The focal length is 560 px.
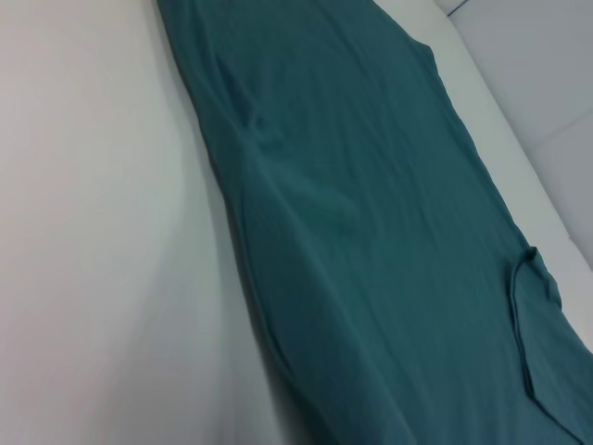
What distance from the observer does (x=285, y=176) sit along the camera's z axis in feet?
1.08

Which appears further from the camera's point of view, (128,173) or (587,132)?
(587,132)

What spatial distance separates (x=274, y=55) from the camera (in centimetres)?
41.9

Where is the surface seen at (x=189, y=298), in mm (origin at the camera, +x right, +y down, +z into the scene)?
(-43, 31, 239)

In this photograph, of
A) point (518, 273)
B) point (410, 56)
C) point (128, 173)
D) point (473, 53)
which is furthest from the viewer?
point (473, 53)

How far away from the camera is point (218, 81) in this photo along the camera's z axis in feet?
1.08

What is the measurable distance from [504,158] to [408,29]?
0.25m

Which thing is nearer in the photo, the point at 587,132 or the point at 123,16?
the point at 123,16

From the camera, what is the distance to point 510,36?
114.4 cm

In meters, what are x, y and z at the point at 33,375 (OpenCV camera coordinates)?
(-0.082, 0.048, 0.181)

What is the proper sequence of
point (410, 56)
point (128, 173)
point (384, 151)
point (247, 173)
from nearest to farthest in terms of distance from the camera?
point (128, 173)
point (247, 173)
point (384, 151)
point (410, 56)

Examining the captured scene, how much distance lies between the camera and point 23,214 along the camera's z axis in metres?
0.20

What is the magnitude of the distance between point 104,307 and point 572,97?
1037 mm

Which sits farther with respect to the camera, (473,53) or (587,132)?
(473,53)

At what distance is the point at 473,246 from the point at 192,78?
1.056 ft

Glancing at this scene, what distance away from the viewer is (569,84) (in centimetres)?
103.9

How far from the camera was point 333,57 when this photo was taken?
20.39 inches

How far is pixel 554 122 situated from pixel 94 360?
3.396 ft

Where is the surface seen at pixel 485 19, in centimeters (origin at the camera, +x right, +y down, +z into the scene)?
(40.7, -43.5, 119.3)

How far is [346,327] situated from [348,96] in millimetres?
271

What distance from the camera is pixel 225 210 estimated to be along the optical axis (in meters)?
0.29

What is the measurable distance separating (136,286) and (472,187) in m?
0.49

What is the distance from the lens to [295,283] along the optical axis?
0.901 ft
